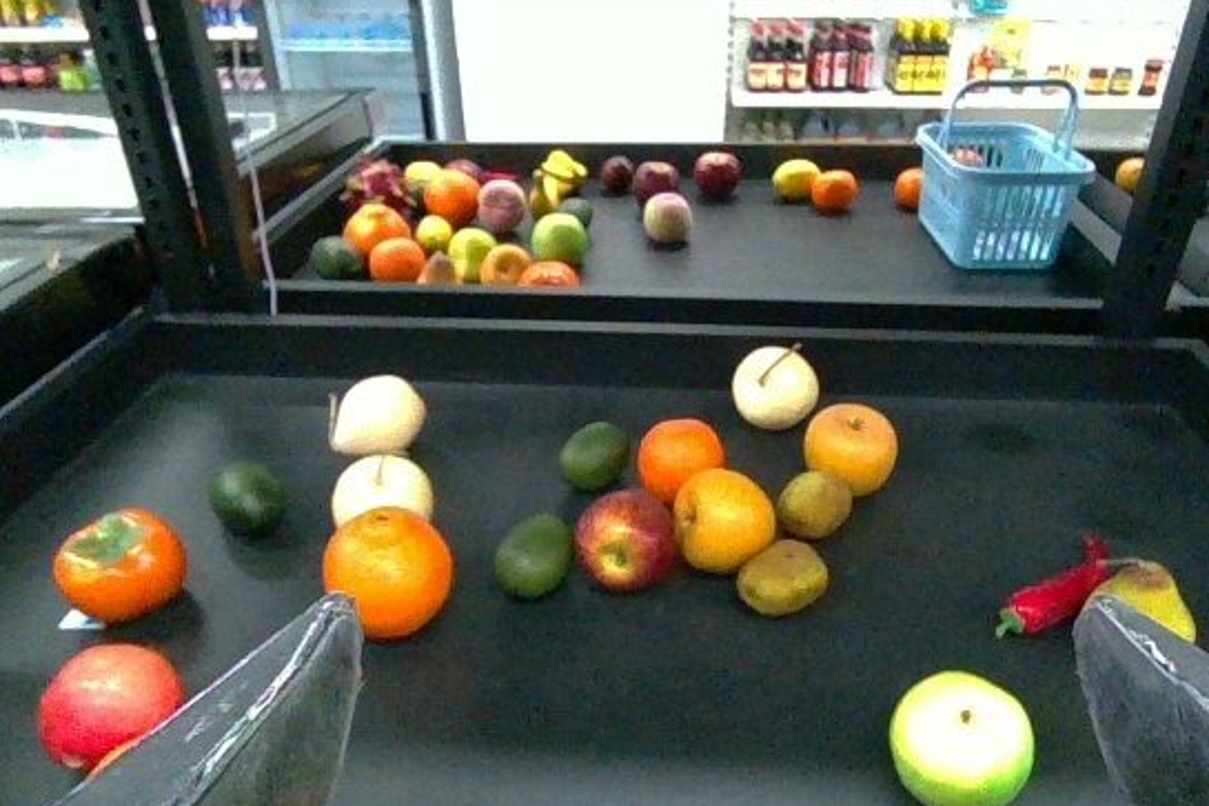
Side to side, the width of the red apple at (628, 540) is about 8.0 centimetres.
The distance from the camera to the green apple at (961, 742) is 52.4 centimetres.
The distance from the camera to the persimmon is 67.1 centimetres.
